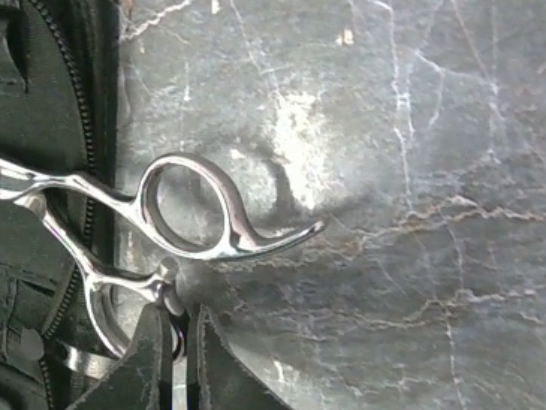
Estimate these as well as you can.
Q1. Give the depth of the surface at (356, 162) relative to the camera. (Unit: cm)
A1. roughly 12.6 cm

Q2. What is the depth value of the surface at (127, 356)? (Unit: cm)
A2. roughly 10.4 cm

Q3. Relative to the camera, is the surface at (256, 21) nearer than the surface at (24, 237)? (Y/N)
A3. Y

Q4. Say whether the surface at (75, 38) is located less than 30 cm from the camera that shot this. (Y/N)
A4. Y

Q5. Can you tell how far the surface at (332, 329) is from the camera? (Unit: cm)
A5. roughly 13.7 cm

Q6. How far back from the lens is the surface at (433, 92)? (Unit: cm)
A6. roughly 11.8 cm

